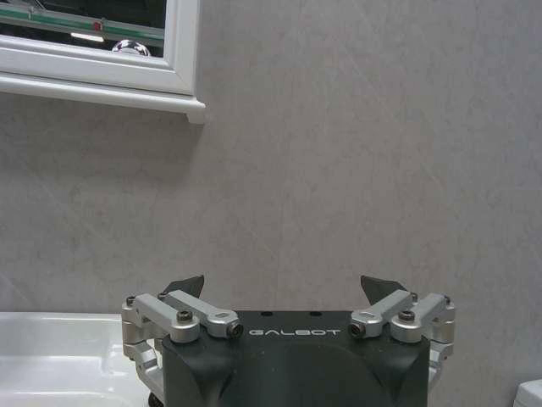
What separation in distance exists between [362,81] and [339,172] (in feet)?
0.617

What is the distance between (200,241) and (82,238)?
0.208 m

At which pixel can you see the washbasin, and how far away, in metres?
(51,356), 0.558 metres

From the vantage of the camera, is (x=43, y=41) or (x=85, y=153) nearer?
(x=43, y=41)

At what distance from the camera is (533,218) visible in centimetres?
74.4

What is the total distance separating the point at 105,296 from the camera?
23.75 inches

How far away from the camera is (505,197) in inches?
28.68

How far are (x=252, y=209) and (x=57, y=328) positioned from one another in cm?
40.2

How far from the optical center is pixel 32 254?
574 millimetres

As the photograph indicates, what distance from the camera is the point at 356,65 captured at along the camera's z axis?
0.652m

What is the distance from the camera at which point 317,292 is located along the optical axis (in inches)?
26.74

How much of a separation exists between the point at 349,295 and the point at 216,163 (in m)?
0.386

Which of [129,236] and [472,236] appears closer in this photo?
[129,236]

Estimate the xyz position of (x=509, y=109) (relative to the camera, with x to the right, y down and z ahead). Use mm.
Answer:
(534, -212, 715)

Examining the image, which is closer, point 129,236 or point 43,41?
point 43,41

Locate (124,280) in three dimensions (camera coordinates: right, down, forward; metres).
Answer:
(-0.263, 0.138, 0.608)

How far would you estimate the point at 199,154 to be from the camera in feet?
2.015

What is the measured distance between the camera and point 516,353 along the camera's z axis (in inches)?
29.90
